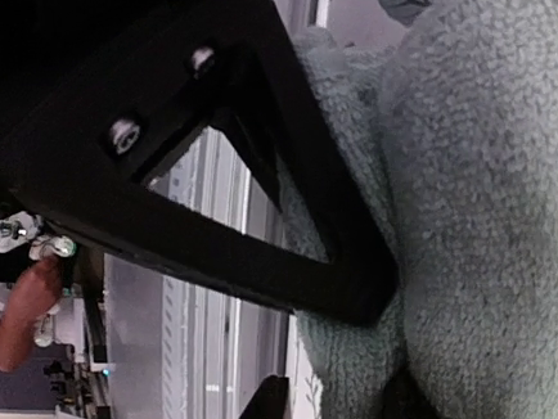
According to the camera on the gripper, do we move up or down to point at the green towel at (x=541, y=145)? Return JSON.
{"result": "up"}
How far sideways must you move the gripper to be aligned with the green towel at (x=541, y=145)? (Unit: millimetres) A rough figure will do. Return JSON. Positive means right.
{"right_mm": 34}
